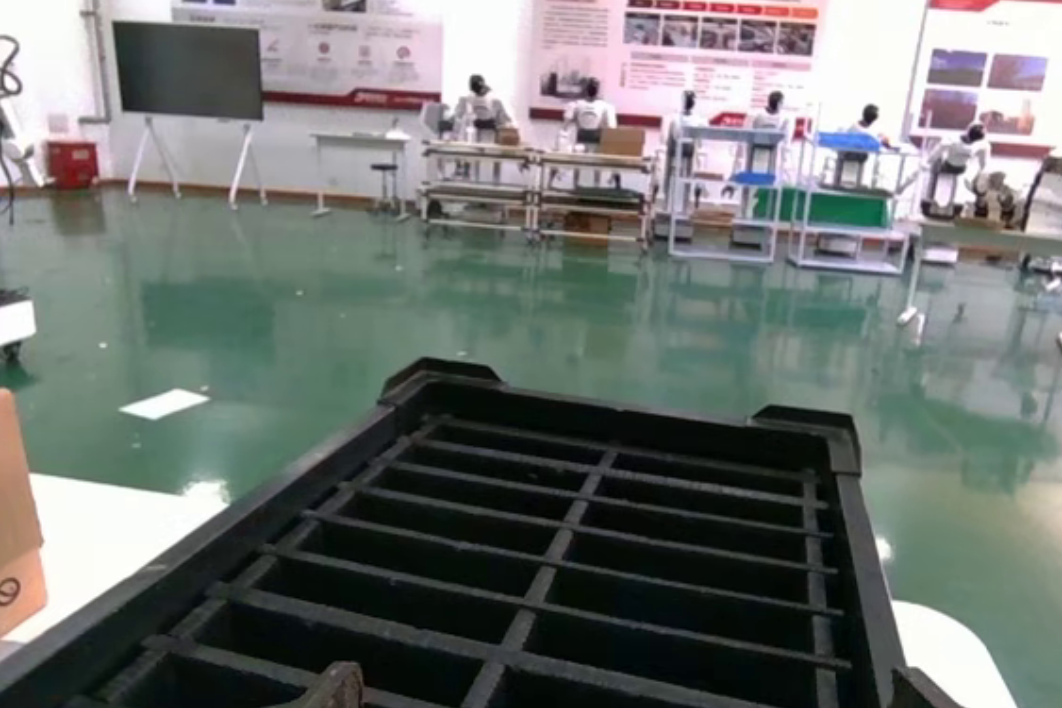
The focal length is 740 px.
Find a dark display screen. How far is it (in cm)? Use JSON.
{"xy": [187, 68], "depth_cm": 614.7}
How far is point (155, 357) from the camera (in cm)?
310.0
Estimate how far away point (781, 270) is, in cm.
570.4
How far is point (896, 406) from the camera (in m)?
3.257
